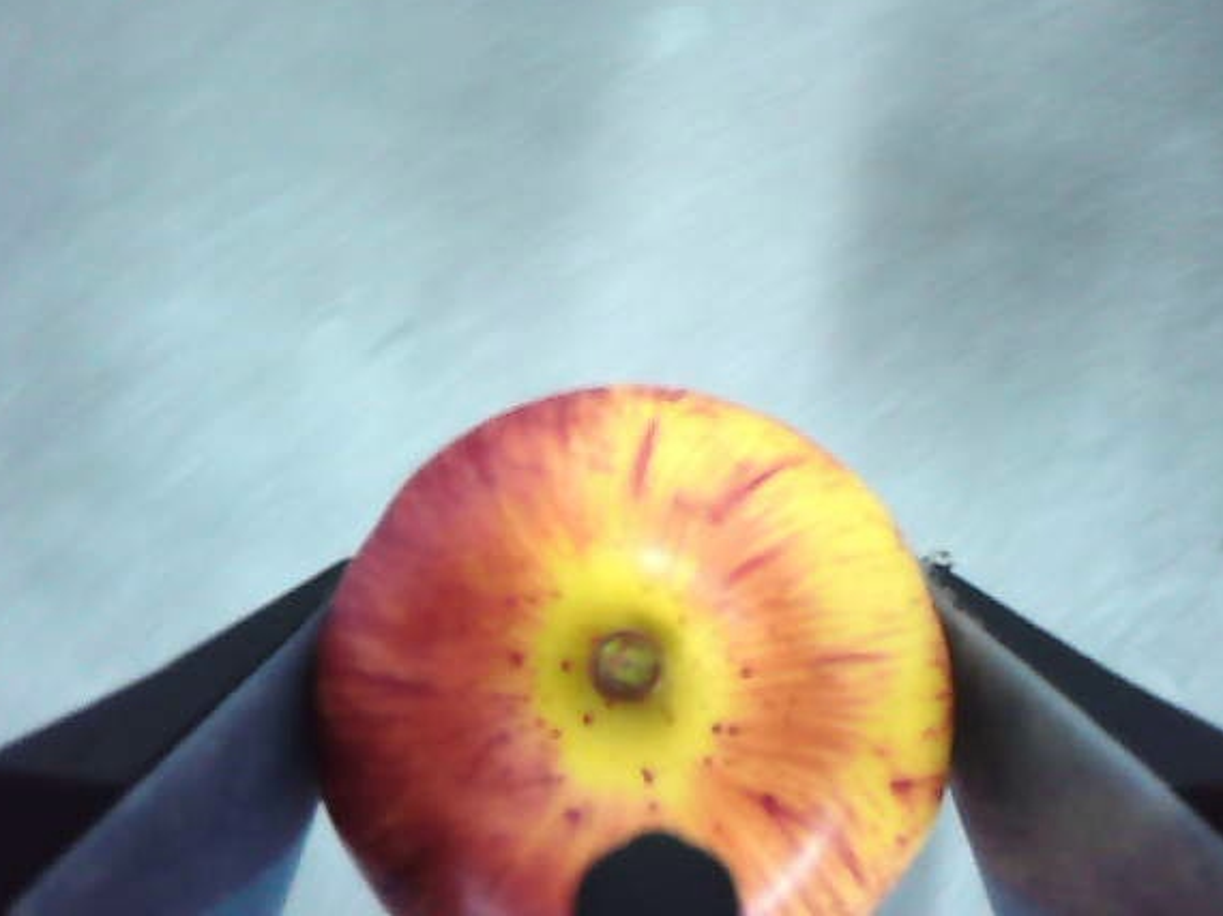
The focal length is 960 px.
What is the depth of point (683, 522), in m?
0.094
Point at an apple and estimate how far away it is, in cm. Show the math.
Location: (634, 614)
Edge pixels: (318, 651), (945, 651)
Size in pixels = 945 − 318 = 627 px
Real size ≈ 6.5 cm
Distance = focal length × real size / size in pixels = 960 × 6.5 / 627 = 10.0 cm
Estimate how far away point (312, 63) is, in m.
0.310
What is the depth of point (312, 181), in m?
0.311
